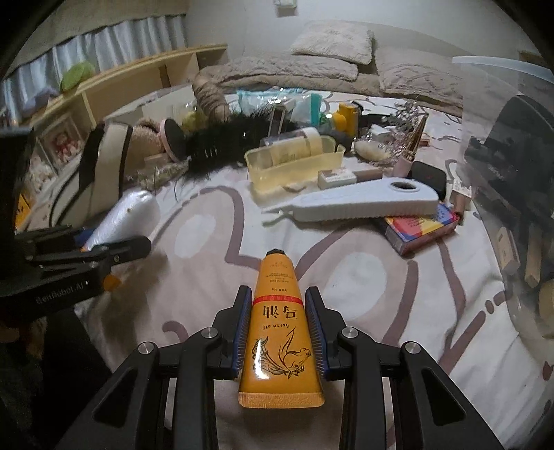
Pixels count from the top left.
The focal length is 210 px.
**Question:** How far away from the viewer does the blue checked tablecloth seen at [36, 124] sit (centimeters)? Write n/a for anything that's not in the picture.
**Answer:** n/a

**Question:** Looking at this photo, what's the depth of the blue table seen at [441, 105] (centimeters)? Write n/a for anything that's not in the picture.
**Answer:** n/a

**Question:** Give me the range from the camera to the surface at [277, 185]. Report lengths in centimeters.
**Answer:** Measured from the camera, the surface at [277, 185] is 24.6cm away.

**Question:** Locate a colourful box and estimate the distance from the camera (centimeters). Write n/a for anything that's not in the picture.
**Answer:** [419, 225], 16.7cm

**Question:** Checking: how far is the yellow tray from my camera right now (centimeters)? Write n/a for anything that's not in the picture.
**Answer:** Seen from the camera, the yellow tray lies at a depth of 23.1cm.

